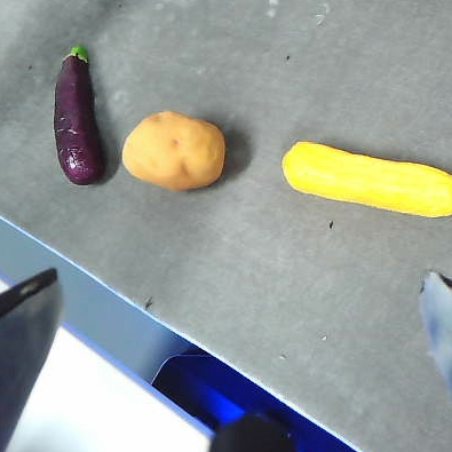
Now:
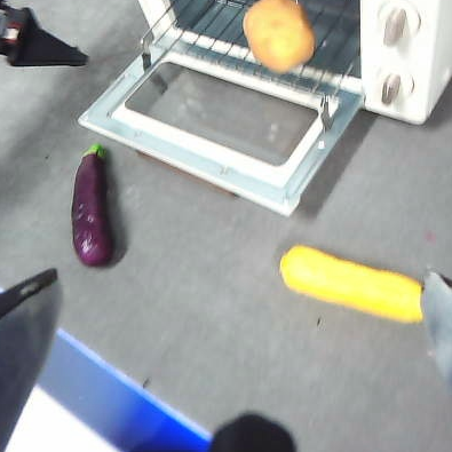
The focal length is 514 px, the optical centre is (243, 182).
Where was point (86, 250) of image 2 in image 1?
[72, 167]
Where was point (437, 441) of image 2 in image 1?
out of view
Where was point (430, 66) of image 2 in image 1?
out of view
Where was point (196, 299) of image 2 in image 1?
[195, 210]
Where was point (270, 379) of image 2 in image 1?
[278, 292]
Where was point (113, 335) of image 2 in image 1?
[113, 255]
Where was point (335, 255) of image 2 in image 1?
[349, 147]
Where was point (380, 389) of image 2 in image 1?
[403, 296]
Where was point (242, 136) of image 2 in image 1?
[236, 16]
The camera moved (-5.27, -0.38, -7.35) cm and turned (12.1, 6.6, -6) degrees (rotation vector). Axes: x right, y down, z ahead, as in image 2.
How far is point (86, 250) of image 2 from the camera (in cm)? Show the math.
In image 1: (72, 167)
Lens distortion: small
Corrected for the turn = (72, 167) rotated by (-12.1, -6.6, 6) degrees = (-3, 256)
Parallax in x = -3 - 86 = -89 px
Pixels from centre = -3 - 243 = -246 px
Depth = (focal length * move right - pixels from centre * move ahead) / parallax = (514 * (-5.27) - (-246) * (-7.35)) / (-89) = (-2708.78 - 1808.1) / (-89) = -4516.88 / (-89) = 50.8 cm
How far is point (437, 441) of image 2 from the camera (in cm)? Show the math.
In image 1: out of view, so can't triangulate
Estimated depth: about 39.3 cm
